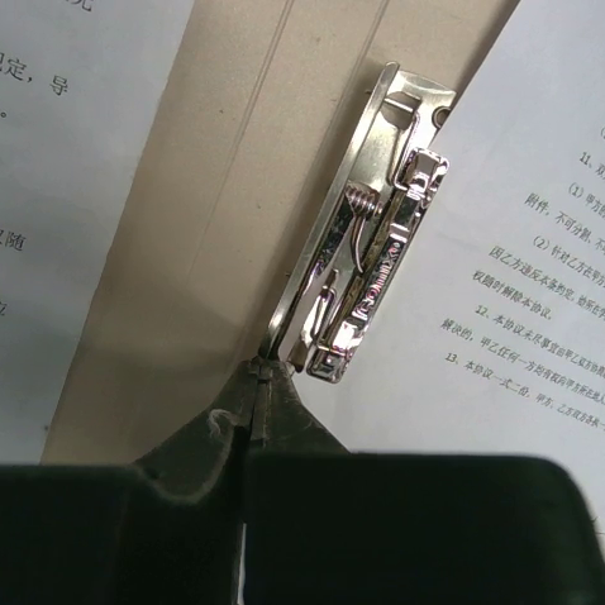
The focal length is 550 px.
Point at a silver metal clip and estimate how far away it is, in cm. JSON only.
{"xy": [385, 186], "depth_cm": 13.8}
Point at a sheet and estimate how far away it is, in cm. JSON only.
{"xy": [592, 338], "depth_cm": 17.6}
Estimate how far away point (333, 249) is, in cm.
14.1
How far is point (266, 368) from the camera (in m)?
0.134
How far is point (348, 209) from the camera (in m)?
0.137
